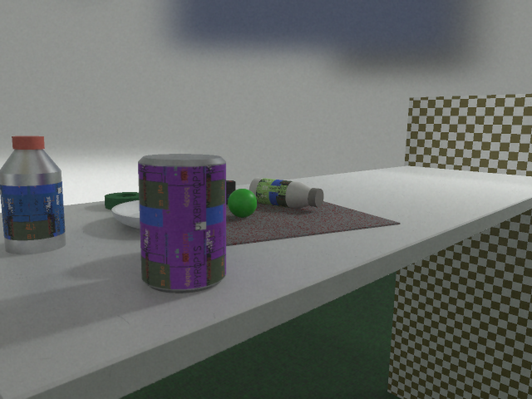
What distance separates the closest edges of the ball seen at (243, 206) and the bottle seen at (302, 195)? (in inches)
3
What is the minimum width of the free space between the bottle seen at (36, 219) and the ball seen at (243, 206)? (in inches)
9
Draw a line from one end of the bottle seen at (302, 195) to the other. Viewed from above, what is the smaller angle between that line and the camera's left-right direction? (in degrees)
34
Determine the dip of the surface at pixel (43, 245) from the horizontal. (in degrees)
90
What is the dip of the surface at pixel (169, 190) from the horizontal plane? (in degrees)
90
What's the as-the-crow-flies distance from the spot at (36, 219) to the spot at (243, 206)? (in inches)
10
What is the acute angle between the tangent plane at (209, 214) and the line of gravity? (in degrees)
0
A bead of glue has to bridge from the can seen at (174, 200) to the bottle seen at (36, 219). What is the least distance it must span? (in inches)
5
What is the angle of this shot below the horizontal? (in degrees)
10
